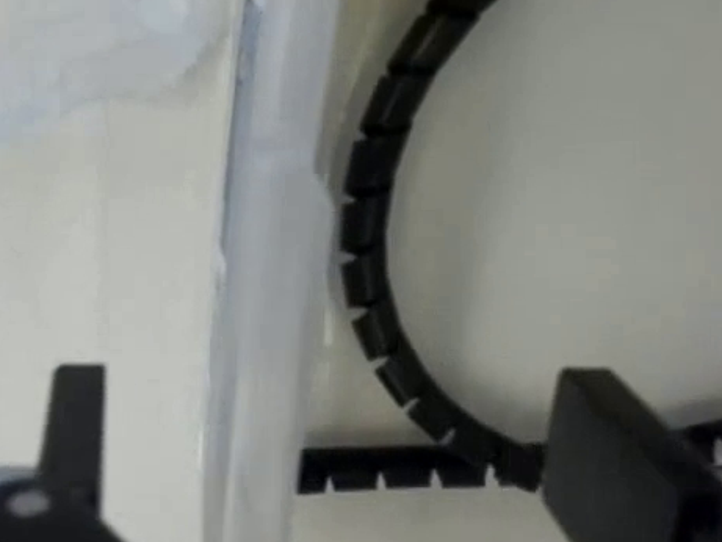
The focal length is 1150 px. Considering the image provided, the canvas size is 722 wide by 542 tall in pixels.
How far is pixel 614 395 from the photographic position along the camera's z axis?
16.2 centimetres

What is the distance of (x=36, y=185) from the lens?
23.7 centimetres

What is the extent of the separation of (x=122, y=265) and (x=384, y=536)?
10.6 cm

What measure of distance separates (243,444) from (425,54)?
9.7 centimetres

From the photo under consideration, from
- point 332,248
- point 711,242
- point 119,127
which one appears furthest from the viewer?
point 711,242

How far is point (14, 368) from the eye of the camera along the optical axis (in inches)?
9.87

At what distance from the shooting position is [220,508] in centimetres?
27.9

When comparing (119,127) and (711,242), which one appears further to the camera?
(711,242)

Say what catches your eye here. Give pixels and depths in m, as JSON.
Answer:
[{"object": "end wall", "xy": [273, 265], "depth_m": 0.260}]

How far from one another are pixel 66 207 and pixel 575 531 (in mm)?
127

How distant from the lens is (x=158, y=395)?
266 mm

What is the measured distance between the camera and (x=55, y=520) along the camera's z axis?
0.115 metres

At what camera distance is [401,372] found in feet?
0.903

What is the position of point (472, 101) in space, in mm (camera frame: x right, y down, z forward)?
(23, -37, 264)

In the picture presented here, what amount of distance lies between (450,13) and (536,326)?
8.3 centimetres

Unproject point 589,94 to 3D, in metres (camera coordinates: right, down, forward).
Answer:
(0.049, -0.039, 0.273)

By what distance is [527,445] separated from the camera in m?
0.296

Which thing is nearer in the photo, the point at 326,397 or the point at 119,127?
the point at 119,127
